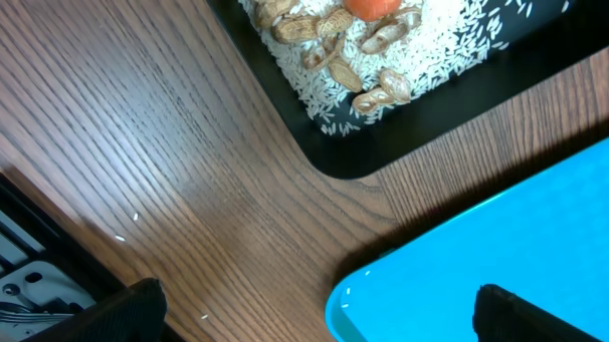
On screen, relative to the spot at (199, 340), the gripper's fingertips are higher.
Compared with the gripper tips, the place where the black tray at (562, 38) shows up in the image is higher.
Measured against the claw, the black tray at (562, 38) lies right.
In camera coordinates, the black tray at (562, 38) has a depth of 170mm.
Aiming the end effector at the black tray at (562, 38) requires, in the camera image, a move up.
